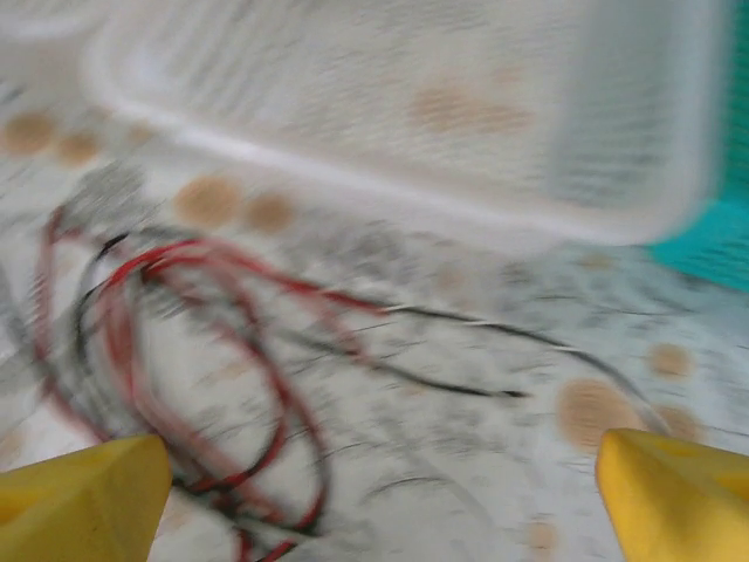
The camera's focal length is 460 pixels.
Relative to the end effector, the teal basket at (710, 251) falls on the right.
The fingertips will meet the white perforated plastic basket at (469, 120) after a gripper-frame move of 6 centimeters to the right, 4 centimeters up and 26 centimeters forward.
